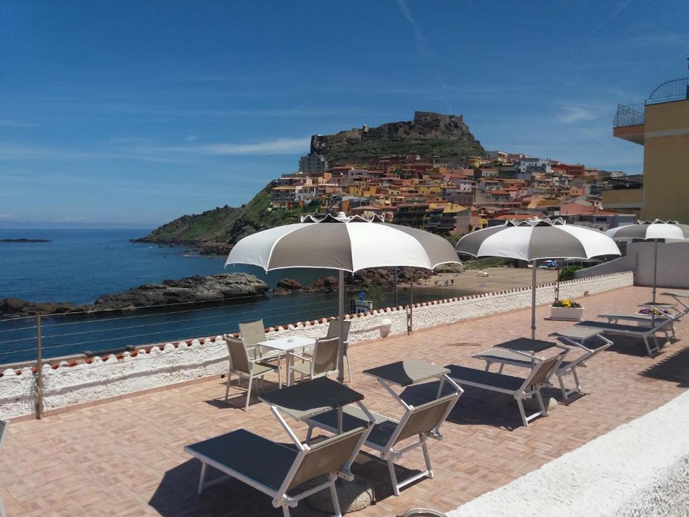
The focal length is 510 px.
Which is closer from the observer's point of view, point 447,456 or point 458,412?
point 447,456

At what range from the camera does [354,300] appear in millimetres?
17109

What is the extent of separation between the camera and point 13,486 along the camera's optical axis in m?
3.96

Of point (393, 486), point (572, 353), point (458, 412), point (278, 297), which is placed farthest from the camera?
point (278, 297)

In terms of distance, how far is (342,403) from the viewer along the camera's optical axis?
11.8 feet

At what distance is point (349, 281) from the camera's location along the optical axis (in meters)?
51.9

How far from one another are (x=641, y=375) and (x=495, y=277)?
44.2 metres

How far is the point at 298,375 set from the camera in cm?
713

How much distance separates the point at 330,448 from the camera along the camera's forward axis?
316 centimetres

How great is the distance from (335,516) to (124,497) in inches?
63.2

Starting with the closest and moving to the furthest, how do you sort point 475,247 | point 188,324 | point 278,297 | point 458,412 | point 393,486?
point 393,486 → point 458,412 → point 475,247 → point 188,324 → point 278,297

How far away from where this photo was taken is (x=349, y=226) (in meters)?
4.89

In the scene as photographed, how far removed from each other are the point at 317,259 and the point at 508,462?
241cm

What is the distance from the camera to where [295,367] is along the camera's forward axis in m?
6.52

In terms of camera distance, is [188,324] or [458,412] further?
[188,324]

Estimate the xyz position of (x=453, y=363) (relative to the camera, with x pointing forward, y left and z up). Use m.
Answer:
(8.14, -1.74, -1.67)

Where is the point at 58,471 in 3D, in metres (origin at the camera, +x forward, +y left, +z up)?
(4.22, 2.35, -1.75)

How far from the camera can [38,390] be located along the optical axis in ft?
18.0

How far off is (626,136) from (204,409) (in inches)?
1123

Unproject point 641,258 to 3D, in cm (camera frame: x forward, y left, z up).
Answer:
(1909, -1106, 1)

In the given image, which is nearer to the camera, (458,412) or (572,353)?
(458,412)

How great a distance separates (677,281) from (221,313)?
3107cm

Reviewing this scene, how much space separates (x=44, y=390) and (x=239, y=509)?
3.16m
